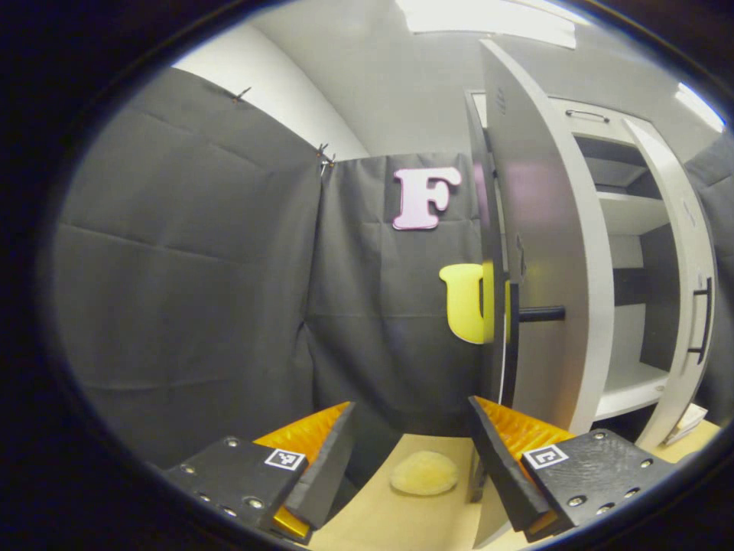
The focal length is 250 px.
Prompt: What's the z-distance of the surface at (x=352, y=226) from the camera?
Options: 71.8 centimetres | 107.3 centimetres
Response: 107.3 centimetres

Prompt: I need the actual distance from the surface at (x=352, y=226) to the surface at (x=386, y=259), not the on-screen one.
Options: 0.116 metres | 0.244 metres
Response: 0.244 metres

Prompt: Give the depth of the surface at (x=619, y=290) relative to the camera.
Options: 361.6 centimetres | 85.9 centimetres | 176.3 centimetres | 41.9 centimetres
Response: 41.9 centimetres

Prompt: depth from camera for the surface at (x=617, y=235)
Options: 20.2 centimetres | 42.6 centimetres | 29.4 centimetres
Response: 42.6 centimetres

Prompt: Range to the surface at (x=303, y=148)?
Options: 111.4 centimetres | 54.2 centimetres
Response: 111.4 centimetres

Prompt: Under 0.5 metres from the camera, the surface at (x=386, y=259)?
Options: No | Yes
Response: No

